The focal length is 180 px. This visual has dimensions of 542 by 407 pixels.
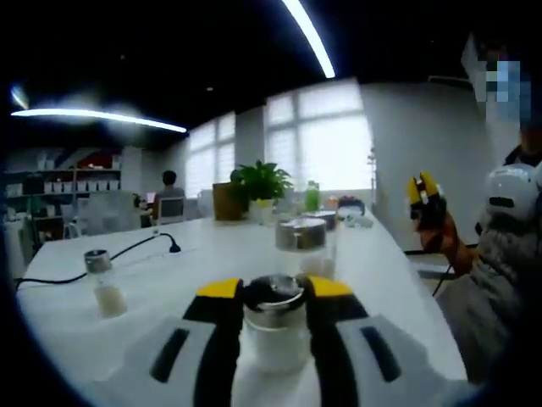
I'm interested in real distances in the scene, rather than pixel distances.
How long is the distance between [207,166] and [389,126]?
3.53 metres

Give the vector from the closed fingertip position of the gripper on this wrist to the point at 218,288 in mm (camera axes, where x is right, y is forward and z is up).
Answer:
(-34, -27, -4)

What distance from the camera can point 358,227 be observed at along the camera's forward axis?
69.8 centimetres

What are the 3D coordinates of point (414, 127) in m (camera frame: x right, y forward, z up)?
(1.952, 1.758, 1.033)

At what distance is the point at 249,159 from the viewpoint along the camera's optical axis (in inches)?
121.54

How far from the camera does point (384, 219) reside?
208.0 centimetres

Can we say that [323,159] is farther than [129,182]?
No

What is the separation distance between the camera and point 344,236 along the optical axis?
583 mm

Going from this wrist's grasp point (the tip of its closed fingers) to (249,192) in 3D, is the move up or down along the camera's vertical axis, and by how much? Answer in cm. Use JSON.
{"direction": "up", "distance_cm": 10.5}

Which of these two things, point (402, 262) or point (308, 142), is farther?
point (308, 142)

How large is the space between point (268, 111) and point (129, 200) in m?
2.63

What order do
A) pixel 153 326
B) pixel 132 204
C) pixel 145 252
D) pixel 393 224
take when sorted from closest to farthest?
pixel 153 326 < pixel 145 252 < pixel 132 204 < pixel 393 224

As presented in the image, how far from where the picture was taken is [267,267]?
0.35m

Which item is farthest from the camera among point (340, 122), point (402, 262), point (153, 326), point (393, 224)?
point (340, 122)

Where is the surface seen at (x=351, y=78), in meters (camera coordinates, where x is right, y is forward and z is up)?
(1.214, 2.132, 1.953)

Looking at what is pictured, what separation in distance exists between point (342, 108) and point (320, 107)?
1.158ft

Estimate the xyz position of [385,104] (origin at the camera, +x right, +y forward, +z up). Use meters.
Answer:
(1.603, 1.930, 1.403)

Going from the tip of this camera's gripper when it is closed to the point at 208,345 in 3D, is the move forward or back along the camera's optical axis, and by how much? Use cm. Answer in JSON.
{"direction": "back", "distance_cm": 7.5}

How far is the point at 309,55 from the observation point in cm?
197.4

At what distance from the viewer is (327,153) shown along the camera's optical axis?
8.026 feet

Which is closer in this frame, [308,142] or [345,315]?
[345,315]

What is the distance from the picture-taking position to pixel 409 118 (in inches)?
69.99

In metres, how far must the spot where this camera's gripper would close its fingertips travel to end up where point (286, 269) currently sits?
0.05

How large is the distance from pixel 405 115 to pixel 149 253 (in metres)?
2.96

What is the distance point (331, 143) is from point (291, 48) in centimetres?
156.3

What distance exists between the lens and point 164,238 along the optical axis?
1.955 ft

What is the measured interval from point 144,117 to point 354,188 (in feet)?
13.62
